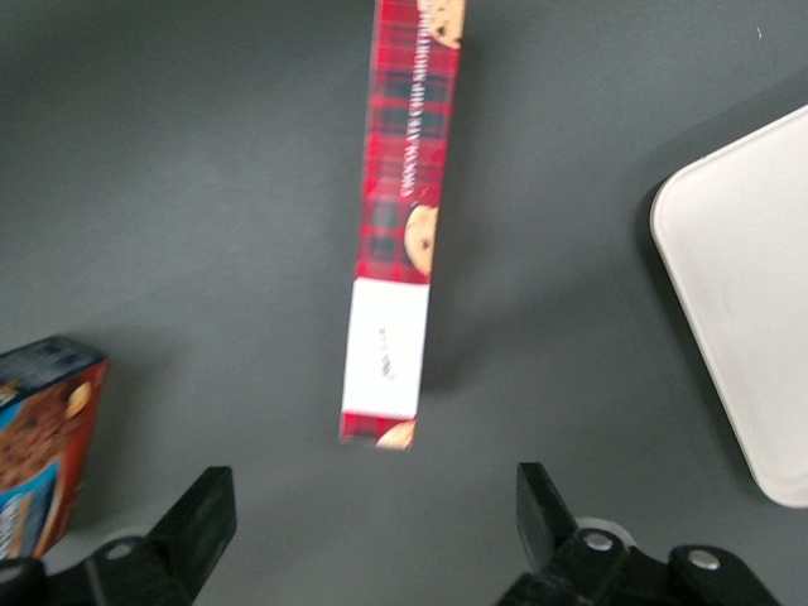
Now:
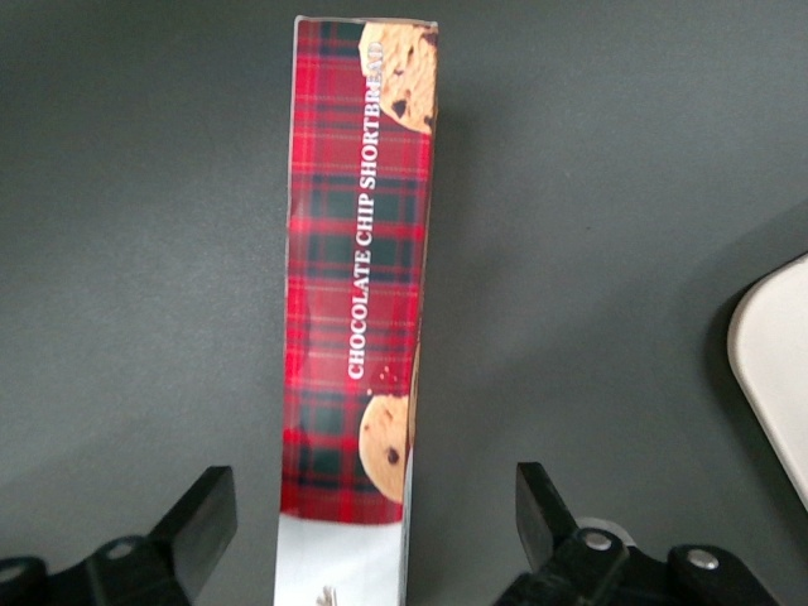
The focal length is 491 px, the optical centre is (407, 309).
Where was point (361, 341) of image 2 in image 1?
[409, 173]
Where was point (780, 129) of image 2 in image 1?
[701, 62]
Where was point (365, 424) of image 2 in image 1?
[409, 224]
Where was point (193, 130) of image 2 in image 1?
[285, 43]
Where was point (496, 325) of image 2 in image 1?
[491, 195]
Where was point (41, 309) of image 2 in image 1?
[173, 170]
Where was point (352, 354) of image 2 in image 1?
[403, 181]
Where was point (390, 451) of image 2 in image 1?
[424, 241]
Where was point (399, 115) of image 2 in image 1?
[440, 36]
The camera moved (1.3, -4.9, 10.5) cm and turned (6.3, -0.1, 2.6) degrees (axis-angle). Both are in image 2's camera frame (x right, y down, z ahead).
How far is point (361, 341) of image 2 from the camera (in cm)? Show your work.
Match in image 1: (409, 173)
Lens distortion: small
Corrected for the turn = (409, 173) rotated by (-6.3, 0.1, -2.6) degrees = (405, 230)
Shift in y = 230 - 341 = -111 px
Pixels from centre = 230 - 309 = -79 px
Depth = (focal length × move down - pixels from centre × move ahead) / shift = (491 × (-4.9) - (-79) × 10.5) / (-111) = (-2405.9 - (-829.5)) / (-111) = -1576.4 / (-111) = 14.2 cm
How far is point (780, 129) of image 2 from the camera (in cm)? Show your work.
Match in image 1: (701, 62)
Lens distortion: small
Corrected for the turn = (701, 62) rotated by (-6.3, 0.1, -2.6) degrees = (678, 114)
Shift in x = 678 - 780 = -102 px
Pixels from centre = 678 - 407 = 271 px
Depth = (focal length × move right - pixels from centre × move ahead) / shift = (491 × 1.3 - 271 × 10.5) / (-102) = (638.3 - 2845.5) / (-102) = -2207.2 / (-102) = 21.6 cm
